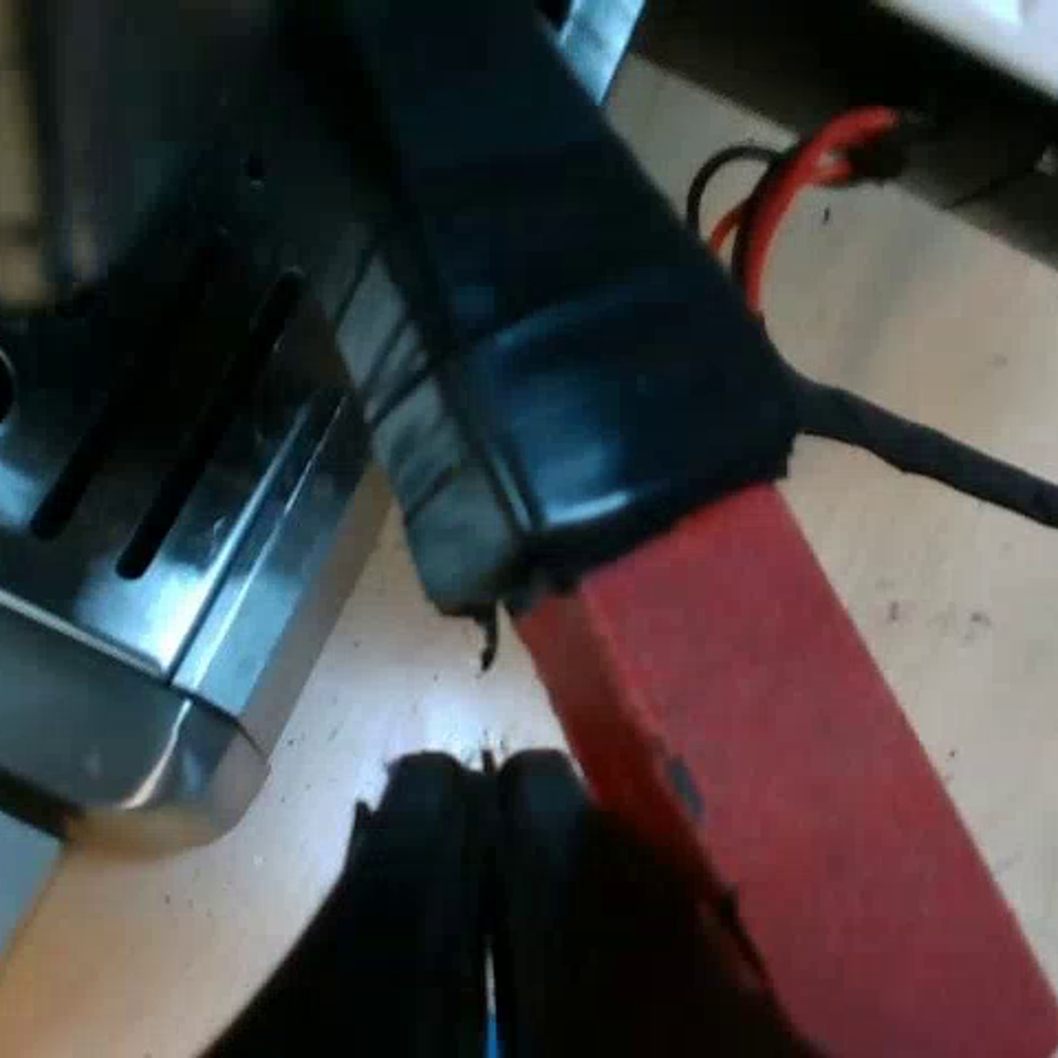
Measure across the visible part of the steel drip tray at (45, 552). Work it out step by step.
Real span ≈ 8.6 cm
Edges: (27, 817), (54, 311)
Span in the image = √((54 - 27)² + (817 - 311)²) = 507 px
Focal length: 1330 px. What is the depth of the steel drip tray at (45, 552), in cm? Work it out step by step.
Depth = focal length · real span / span in the image = 1330 · 8.6 / 507 = 22.6 cm
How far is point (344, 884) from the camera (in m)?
0.092
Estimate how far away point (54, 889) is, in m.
0.261
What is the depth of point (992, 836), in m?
0.316
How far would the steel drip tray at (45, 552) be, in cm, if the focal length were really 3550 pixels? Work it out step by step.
Depth = focal length · real span / span in the image = 3550 · 8.6 / 507 = 60.2 cm
